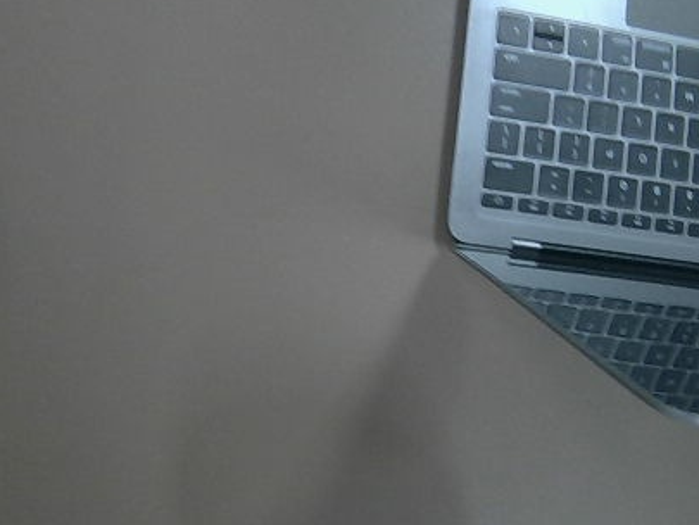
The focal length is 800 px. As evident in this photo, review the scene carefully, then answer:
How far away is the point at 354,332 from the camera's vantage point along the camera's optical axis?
0.38 metres

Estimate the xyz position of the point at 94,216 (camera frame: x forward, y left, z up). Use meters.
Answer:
(0.363, 0.114, 0.020)

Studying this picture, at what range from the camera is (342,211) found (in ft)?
1.27

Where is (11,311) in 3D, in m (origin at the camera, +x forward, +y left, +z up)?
(0.352, 0.147, -0.021)

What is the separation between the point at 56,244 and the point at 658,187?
29.5 cm

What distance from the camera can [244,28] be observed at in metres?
0.38

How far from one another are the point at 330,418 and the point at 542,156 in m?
0.17

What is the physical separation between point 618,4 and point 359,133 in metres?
0.15

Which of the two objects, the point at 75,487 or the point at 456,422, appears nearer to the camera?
the point at 75,487

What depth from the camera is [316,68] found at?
38.9 centimetres

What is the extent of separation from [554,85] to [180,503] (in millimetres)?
271

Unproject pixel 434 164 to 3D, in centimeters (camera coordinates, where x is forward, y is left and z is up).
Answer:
(39.7, -4.2, 4.8)

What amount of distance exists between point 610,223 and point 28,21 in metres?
0.29

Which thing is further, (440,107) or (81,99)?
(440,107)

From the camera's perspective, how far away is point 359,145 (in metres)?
0.39

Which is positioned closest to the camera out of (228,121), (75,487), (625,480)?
(75,487)

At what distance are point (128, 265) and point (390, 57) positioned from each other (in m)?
0.16

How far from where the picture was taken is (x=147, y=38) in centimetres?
37.4

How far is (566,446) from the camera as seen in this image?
0.40 meters

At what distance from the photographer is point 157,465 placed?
359mm

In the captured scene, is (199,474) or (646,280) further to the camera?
(646,280)

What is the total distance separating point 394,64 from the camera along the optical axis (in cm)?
39.7

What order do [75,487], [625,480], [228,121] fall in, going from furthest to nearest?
[625,480]
[228,121]
[75,487]
